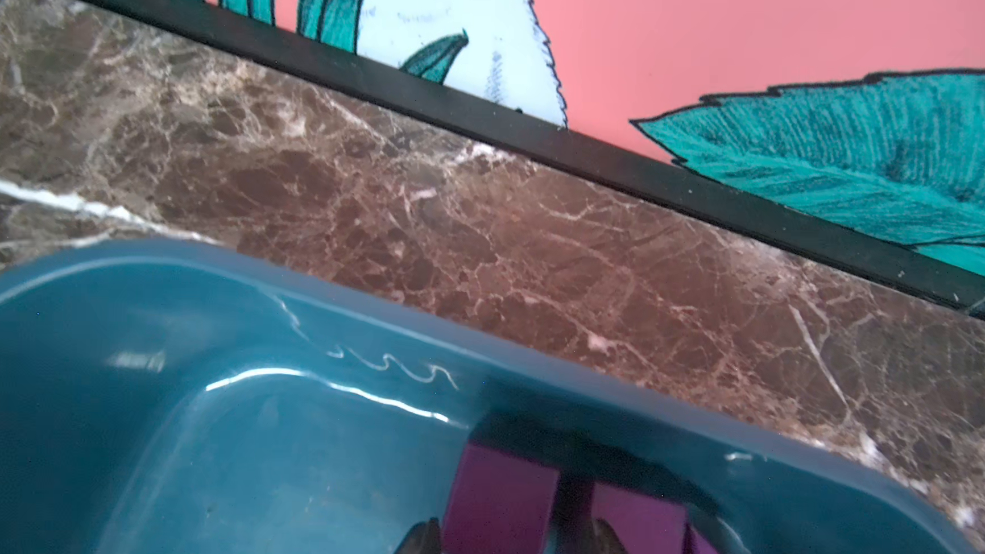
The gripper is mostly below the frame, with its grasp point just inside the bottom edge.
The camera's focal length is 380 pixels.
How far forward is the purple bricks, measured from the fingertips along where the gripper points? Give it in cm. Answer in JSON.
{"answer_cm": 1.5}
What's the approach distance from the fingertips to the storage bin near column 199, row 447? Give it in cm. Answer in JSON.
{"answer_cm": 3.5}
side-to-side offset of the purple bricks from fingertips
Give it in cm. Answer in JSON. Use signs: + is right.
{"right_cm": -0.2}
Find the left/right offset of the storage bin relative to the tips of the gripper. Give it in cm. Answer in JSON. Count right as positive.
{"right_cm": -10.4}
